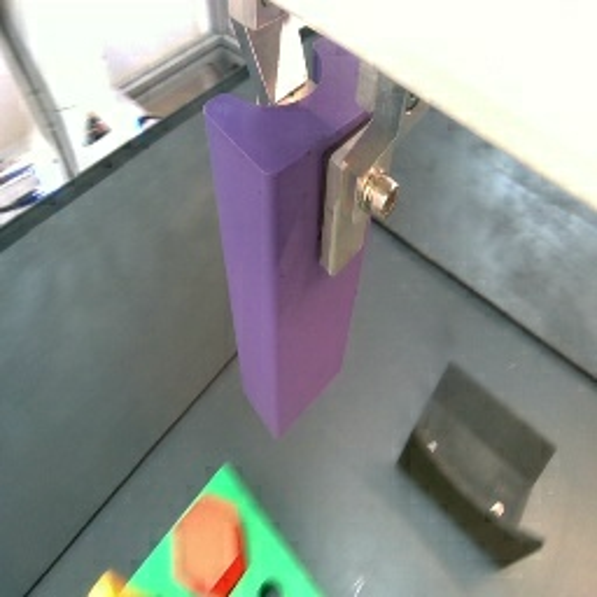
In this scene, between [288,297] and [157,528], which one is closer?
[288,297]

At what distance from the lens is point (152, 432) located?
404 mm

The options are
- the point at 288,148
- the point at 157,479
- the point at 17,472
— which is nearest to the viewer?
the point at 288,148

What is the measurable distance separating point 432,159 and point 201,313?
14.44 inches

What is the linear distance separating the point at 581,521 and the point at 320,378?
1.105 ft

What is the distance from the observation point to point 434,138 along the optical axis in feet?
1.73

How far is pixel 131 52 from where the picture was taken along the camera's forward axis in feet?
2.90

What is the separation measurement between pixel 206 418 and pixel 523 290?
423 mm

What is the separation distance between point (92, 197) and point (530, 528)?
0.52 meters

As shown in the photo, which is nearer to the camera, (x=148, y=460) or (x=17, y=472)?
(x=17, y=472)

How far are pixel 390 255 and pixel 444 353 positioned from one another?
0.453 ft

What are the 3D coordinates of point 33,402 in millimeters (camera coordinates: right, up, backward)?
(-243, -72, -341)

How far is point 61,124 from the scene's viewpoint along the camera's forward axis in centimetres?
45.9

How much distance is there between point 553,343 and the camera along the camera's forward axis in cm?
46.0

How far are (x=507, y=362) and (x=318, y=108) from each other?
0.43 meters

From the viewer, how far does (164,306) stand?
0.41 metres

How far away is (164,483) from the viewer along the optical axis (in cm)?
39.3

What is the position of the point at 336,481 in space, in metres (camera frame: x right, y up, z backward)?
(0.049, -0.146, -0.394)

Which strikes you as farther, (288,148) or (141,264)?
(141,264)

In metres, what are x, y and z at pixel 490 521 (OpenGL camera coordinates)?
(0.179, -0.148, -0.324)

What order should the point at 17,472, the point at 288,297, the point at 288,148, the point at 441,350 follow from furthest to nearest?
the point at 441,350 > the point at 17,472 > the point at 288,297 > the point at 288,148

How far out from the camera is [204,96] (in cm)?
45.0

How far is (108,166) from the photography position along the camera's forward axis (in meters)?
0.40
